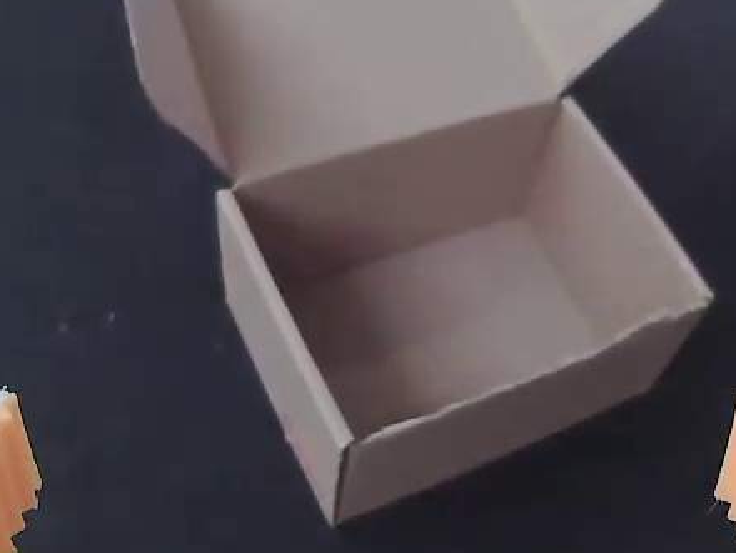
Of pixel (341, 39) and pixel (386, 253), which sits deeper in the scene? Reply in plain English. The more distant is pixel (386, 253).
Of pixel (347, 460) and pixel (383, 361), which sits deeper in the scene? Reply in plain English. The more distant is pixel (383, 361).
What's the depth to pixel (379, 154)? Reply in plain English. It's 0.401 m away.
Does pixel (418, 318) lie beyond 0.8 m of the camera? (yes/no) No
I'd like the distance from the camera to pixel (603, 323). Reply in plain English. I'd estimate 0.451 m.
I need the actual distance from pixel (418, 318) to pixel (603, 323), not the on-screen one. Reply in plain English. About 0.093 m, straight-line.
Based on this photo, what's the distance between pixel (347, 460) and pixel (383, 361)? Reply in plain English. 0.119 m
